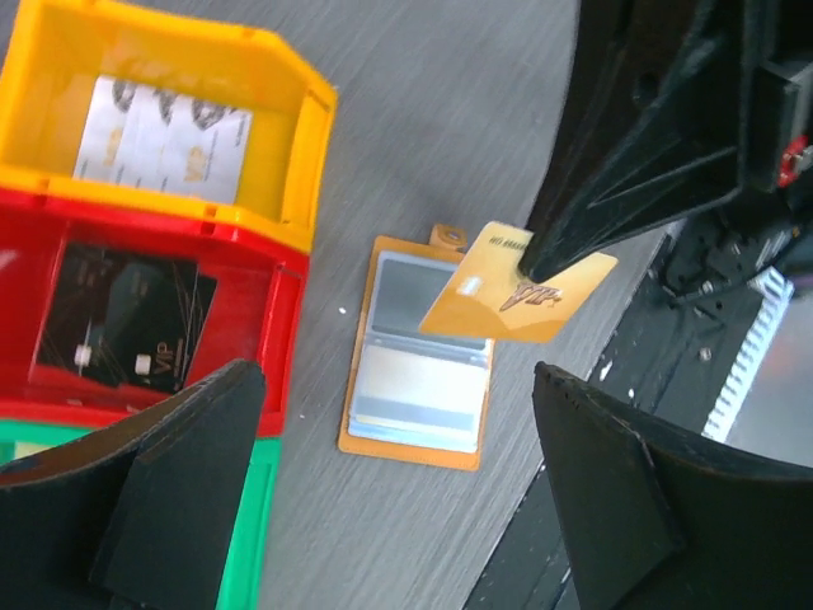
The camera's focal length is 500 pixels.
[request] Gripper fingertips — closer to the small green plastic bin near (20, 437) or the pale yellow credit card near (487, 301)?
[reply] The pale yellow credit card
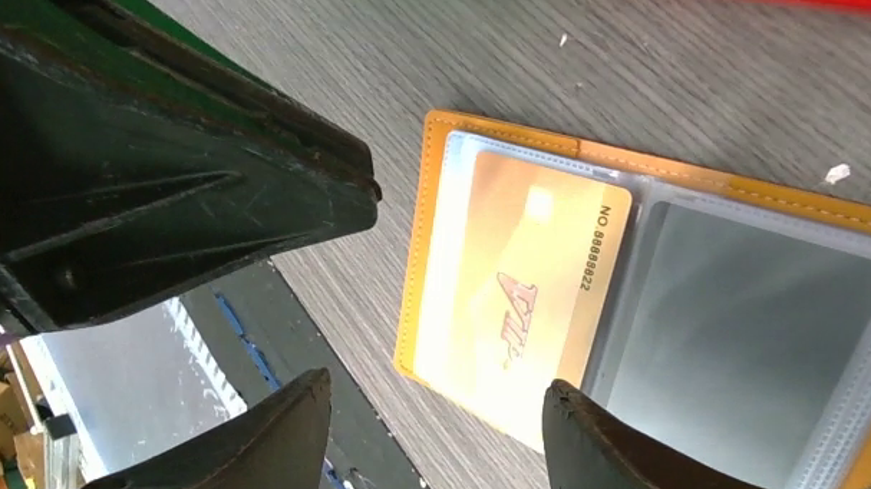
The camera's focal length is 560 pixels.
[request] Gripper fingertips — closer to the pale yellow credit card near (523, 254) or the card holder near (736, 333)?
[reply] The pale yellow credit card
